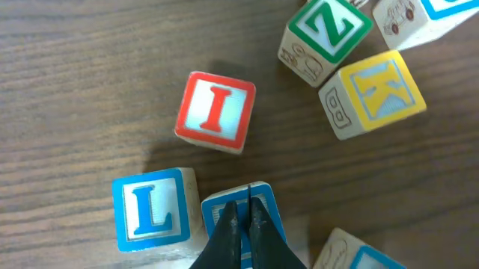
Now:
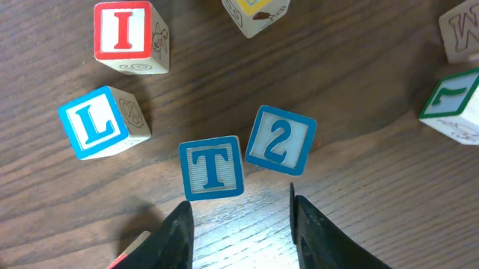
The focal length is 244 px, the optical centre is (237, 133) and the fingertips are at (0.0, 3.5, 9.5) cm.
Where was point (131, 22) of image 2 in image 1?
[227, 103]
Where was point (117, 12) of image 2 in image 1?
[214, 87]
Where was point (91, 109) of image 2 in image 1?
[153, 192]
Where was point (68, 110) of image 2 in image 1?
[125, 185]
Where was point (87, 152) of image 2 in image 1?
[132, 245]
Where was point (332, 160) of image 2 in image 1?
out of view
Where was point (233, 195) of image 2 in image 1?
out of view
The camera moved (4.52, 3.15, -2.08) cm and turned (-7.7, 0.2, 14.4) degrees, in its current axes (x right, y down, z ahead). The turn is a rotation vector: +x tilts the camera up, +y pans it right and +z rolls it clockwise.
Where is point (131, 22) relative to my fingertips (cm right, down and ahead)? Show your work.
Same point in image 1: (227, 103)
Lens distortion: small
Without the rotation = (227, 103) rotated by (7.7, -0.2, -14.4) degrees = (214, 73)
Shift in x = 214 - 131 = 83 px
Pixels from centre = 214 - 237 = -23 px
Depth = (focal length · move right - pixels from centre · move ahead) / shift = (244 · 4.52 - (-23) · (-2.08)) / 83 = (1102.88 - 47.84) / 83 = 1055.04 / 83 = 12.7 cm
Right of the camera = (x - centre x) · depth / focal length = (131 - 237) · 12.7 / 244 = -5.5 cm
Down from the camera = (y - centre y) · depth / focal length = (22 - 133) · 12.7 / 244 = -5.8 cm
Offset = (right, down, depth) - fingertips = (-5.5, -5.8, 12.7) - (0.0, 3.5, 9.5) = (-5.5, -9.3, 3.2) cm
Between the fingers? no
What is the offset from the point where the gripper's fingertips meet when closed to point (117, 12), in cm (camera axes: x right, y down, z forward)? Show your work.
Same point in image 1: (214, 87)
Lens distortion: small
Without the rotation = (214, 87) rotated by (7.7, -0.2, -14.4) degrees = (197, 60)
Shift in x = 197 - 117 = 80 px
Pixels from centre = 197 - 237 = -40 px
Depth = (focal length · move right - pixels from centre · move ahead) / shift = (244 · 4.52 - (-40) · (-2.08)) / 80 = (1102.88 - 83.2) / 80 = 1019.68 / 80 = 12.7 cm
Right of the camera ≈ -6.3 cm
Down from the camera ≈ -6.4 cm
Offset = (right, down, depth) - fingertips = (-6.3, -6.4, 12.7) - (0.0, 3.5, 9.5) = (-6.3, -9.9, 3.2) cm
Between the fingers? no
